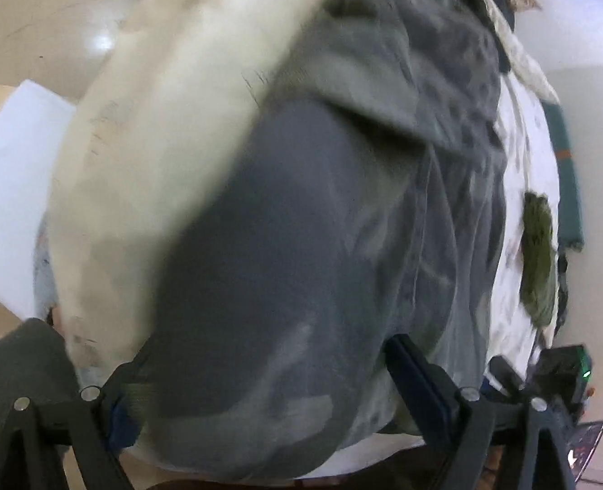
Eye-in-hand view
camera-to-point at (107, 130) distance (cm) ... 12.2
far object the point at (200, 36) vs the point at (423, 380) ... point at (200, 36)
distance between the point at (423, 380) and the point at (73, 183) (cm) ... 21.0
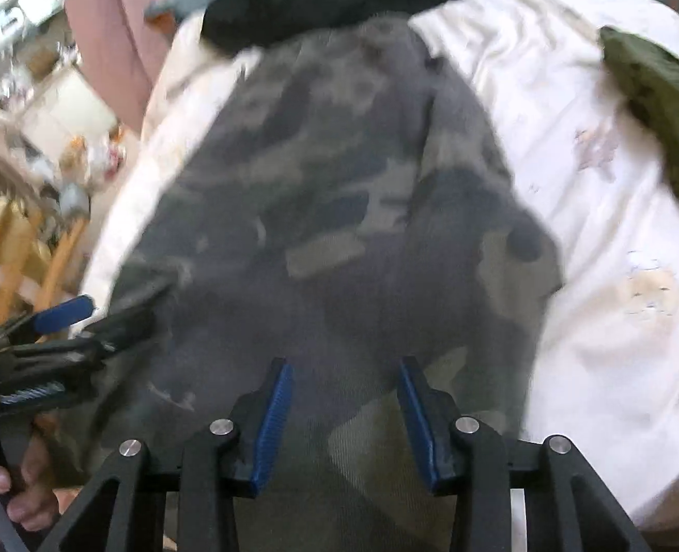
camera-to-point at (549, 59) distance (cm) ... 26.0
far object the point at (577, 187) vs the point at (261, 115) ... point at (261, 115)
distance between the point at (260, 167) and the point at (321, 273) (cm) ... 12.1
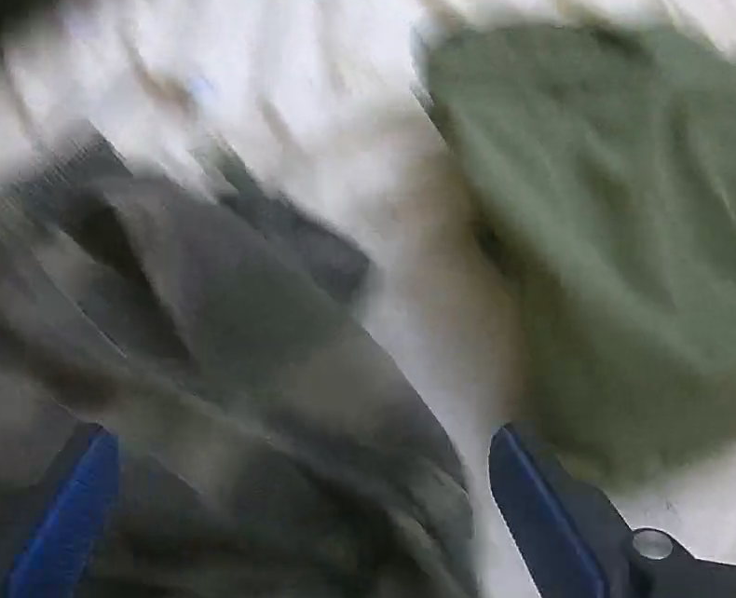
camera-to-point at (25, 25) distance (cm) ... 40.3
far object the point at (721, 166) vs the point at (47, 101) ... point at (47, 101)
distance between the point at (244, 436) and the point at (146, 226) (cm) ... 9.8
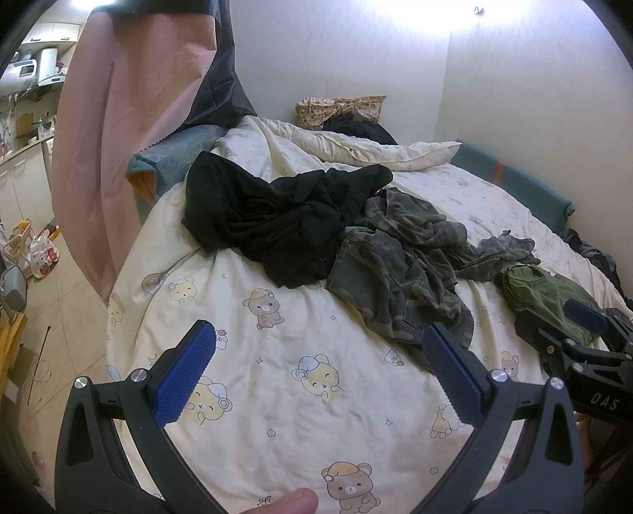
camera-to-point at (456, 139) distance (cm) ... 136.0
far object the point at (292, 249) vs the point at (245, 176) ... point at (245, 176)
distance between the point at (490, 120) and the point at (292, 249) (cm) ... 153.2
